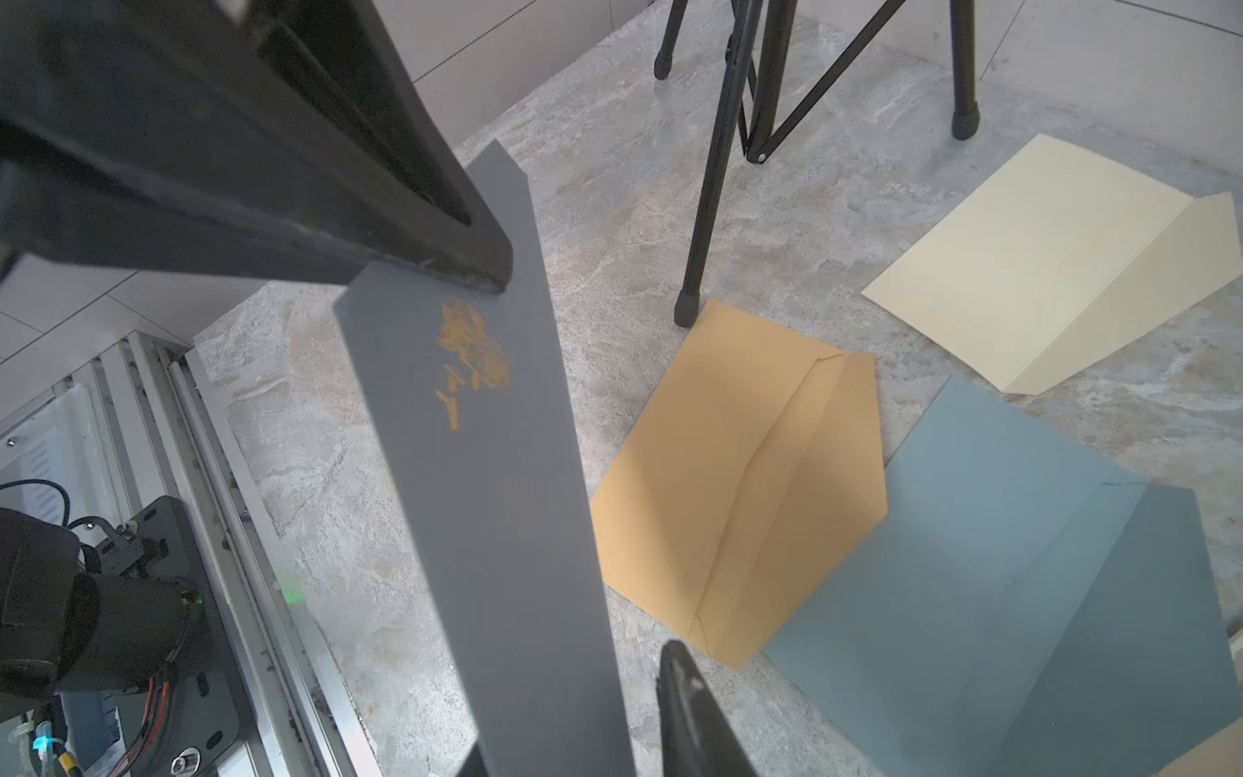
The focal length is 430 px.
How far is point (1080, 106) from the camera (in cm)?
36.7
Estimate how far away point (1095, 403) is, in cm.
27.9
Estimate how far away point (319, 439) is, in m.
0.365
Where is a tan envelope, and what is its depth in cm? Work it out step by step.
Pixel: (740, 484)
Edge pixels: (666, 627), (833, 346)
Size in pixels = √((833 - 666)² + (627 - 346)²) = 327 px
True size ≈ 22.0 cm
Distance from the camera = focal length × true size / size in pixels = 430 × 22.0 / 327 = 28.9 cm
